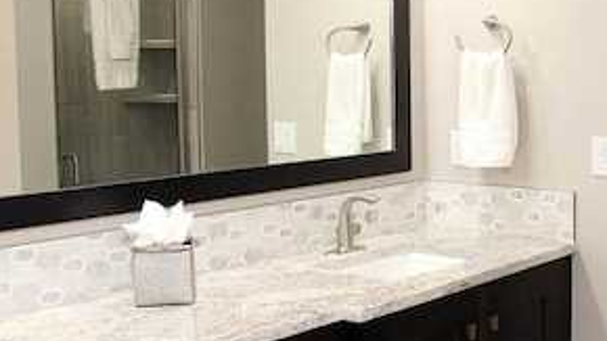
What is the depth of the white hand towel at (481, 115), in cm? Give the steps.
Edges: (486, 50), (485, 168)
Physical size ≈ 37.6 cm
Size in pixels = sqrt((486 - 485)^2 + (168 - 50)^2) = 118 px
Focal length ≈ 960 px
Depth = focal length * physical size / size in pixels = 960 * 37.6 / 118 = 305.9 cm
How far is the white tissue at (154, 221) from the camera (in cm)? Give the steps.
Edges: (123, 226), (193, 226)
Physical size ≈ 16.6 cm
Size in pixels = 193 - 123 = 70 px
Depth = focal length * physical size / size in pixels = 960 * 16.6 / 70 = 227.7 cm
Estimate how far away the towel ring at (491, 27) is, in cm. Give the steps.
Edges: (454, 37), (513, 39)
Physical size ≈ 19.2 cm
Size in pixels = sqrt((513 - 454)^2 + (39 - 37)^2) = 59 px
Depth = focal length * physical size / size in pixels = 960 * 19.2 / 59 = 312.4 cm
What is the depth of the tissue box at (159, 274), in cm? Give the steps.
Edges: (131, 274), (195, 274)
Physical size ≈ 15.3 cm
Size in pixels = 195 - 131 = 64 px
Depth = focal length * physical size / size in pixels = 960 * 15.3 / 64 = 229.5 cm
